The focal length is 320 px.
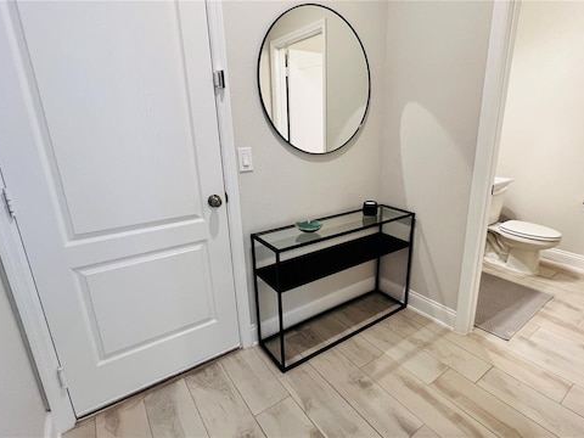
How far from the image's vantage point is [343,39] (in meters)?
1.84

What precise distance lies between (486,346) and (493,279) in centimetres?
96

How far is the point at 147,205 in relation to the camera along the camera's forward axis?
4.80ft

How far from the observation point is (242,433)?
4.57 ft

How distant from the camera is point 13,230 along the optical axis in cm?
124

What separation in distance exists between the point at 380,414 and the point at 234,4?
199 centimetres

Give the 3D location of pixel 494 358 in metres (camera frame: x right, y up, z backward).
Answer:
(1.15, -0.78, -1.68)

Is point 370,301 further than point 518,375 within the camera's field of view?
Yes

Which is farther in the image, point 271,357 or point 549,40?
point 549,40

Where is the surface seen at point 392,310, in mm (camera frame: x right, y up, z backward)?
(724, -654, -2198)

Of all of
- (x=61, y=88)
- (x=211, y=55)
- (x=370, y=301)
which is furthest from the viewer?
(x=370, y=301)

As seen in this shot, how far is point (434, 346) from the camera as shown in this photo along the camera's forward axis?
5.96 feet

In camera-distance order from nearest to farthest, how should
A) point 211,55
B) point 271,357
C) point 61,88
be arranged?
1. point 61,88
2. point 211,55
3. point 271,357

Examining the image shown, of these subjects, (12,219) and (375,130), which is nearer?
(12,219)

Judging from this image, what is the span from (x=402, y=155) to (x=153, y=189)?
1491 millimetres

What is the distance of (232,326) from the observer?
1847mm

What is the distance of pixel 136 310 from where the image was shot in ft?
5.07

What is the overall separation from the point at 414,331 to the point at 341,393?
2.29 feet

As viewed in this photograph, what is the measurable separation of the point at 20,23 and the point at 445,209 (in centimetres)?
206

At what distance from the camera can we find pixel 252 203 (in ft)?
5.69

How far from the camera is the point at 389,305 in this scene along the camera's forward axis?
7.44ft

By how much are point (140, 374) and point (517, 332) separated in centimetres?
217

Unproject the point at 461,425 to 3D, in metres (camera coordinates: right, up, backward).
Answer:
(0.75, -0.90, -1.32)
